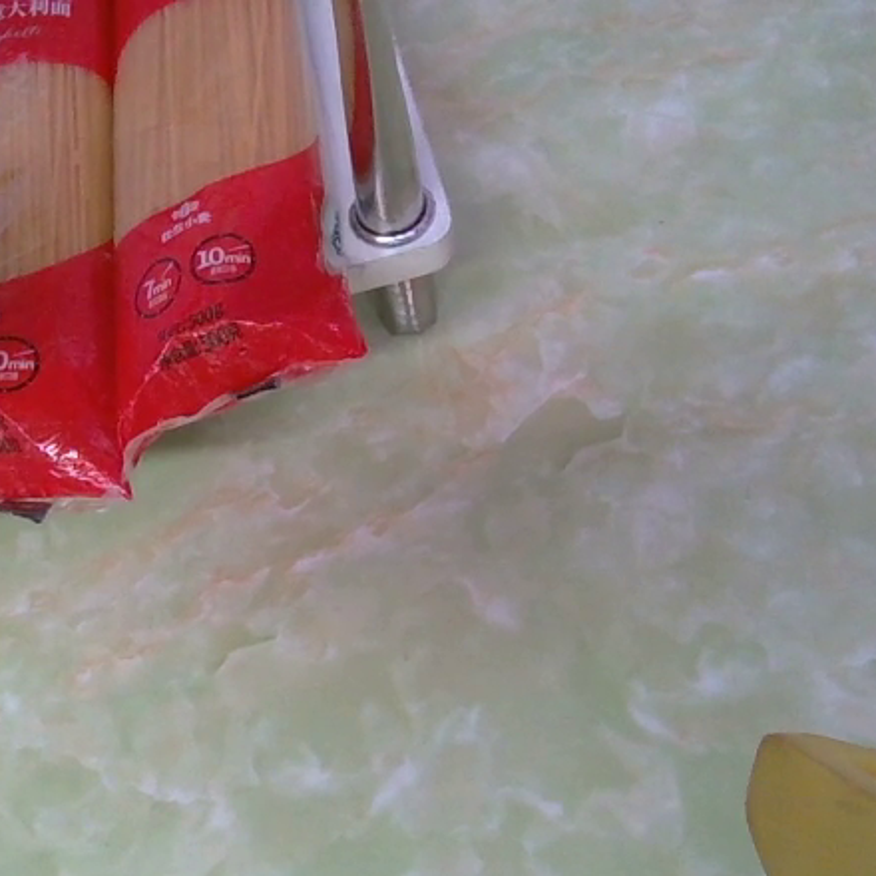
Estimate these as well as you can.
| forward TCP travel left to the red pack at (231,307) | 16.0 cm |
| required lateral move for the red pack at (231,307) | Left |
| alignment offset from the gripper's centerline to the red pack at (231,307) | Left: 3.6 cm and up: 2.2 cm |
